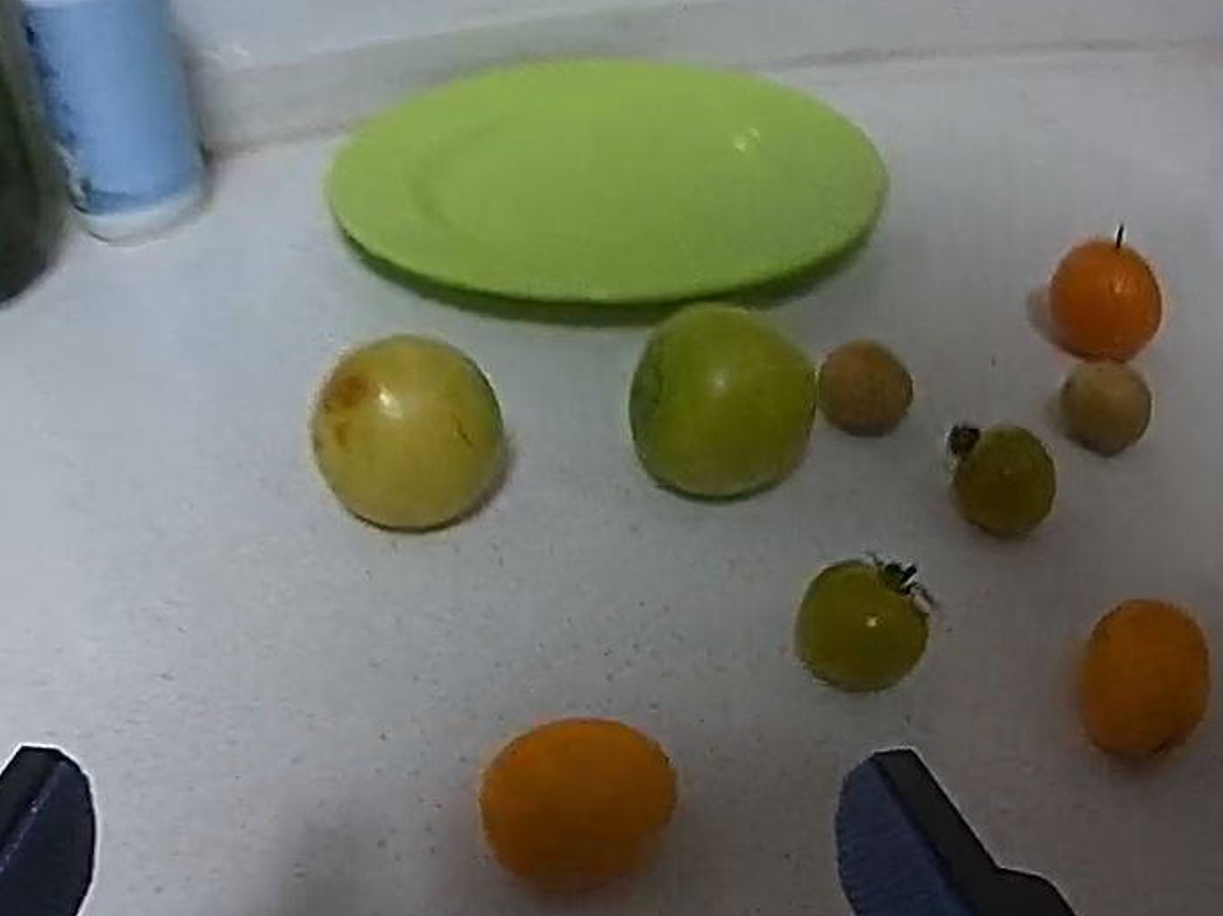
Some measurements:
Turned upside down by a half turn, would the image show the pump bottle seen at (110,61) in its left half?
No.
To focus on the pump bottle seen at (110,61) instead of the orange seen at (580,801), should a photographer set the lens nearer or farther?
Farther.
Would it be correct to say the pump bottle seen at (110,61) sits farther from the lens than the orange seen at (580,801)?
Yes.
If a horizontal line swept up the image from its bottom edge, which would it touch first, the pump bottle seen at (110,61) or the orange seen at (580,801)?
The orange.
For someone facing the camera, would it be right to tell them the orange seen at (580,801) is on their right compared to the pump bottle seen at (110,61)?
No.
